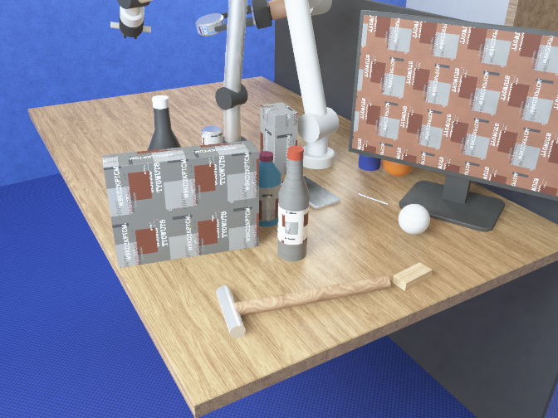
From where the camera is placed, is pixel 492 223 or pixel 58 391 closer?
pixel 492 223

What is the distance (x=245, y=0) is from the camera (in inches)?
52.89

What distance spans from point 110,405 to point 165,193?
1035 mm

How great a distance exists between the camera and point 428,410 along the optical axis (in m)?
1.74

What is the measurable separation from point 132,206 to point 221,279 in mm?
214

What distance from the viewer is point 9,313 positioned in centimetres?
212.1

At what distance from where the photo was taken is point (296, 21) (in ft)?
4.44

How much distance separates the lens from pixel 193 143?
162.3 cm

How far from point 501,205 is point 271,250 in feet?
1.90

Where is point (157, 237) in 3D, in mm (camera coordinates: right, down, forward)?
(-236, 56, 1050)

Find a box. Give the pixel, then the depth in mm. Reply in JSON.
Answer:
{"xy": [278, 132], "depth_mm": 1377}

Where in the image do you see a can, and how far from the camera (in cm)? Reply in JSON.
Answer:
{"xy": [209, 24], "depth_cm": 155.7}

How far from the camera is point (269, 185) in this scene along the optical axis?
3.789ft

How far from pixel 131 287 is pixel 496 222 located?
804mm

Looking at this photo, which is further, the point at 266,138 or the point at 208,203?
the point at 266,138

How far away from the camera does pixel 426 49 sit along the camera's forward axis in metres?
1.18

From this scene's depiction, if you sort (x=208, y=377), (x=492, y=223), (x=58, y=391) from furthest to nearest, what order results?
(x=58, y=391) > (x=492, y=223) > (x=208, y=377)

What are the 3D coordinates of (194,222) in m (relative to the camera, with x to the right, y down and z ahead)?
(-0.165, 0.027, 1.060)

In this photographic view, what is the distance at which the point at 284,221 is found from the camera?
1049mm

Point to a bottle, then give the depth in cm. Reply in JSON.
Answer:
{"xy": [293, 209], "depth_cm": 102.9}
